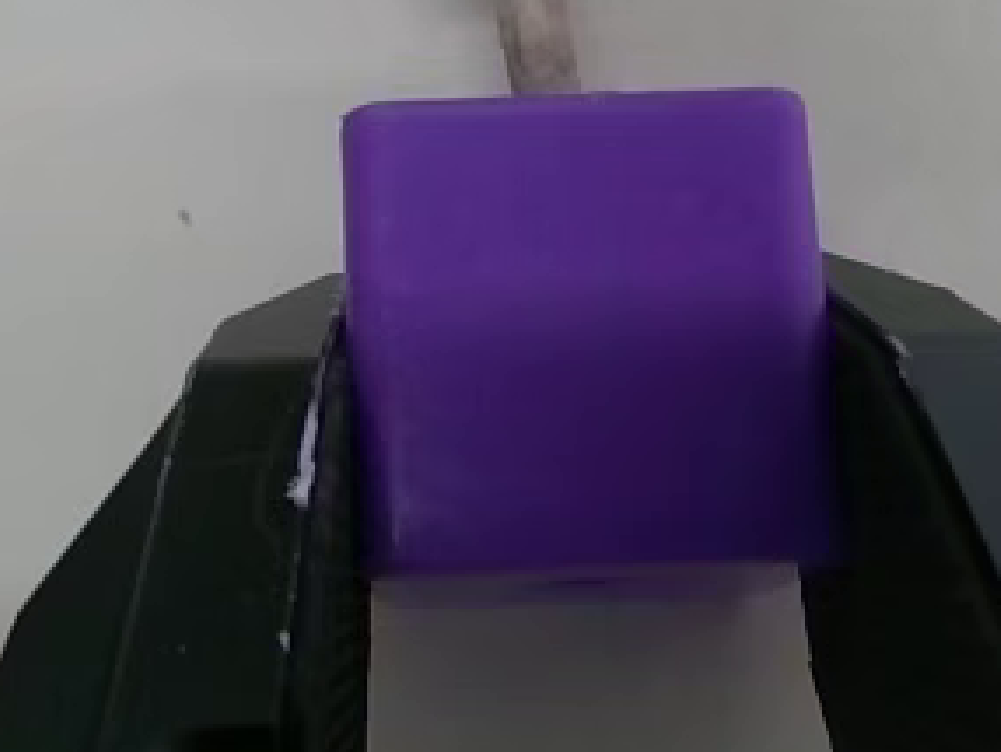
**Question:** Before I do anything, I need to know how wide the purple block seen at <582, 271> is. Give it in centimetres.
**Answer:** 2.8 centimetres.

